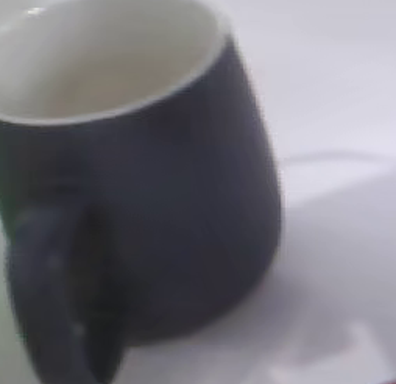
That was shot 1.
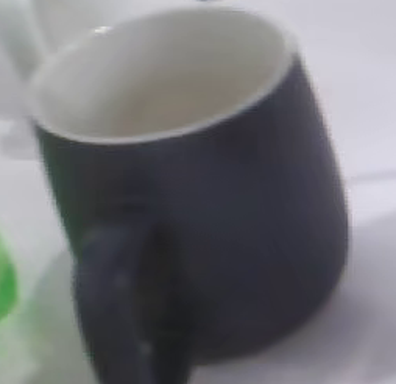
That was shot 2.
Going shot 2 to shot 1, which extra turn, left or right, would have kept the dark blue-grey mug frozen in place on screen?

left

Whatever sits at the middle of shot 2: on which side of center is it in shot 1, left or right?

left

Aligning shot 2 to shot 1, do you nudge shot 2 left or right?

left

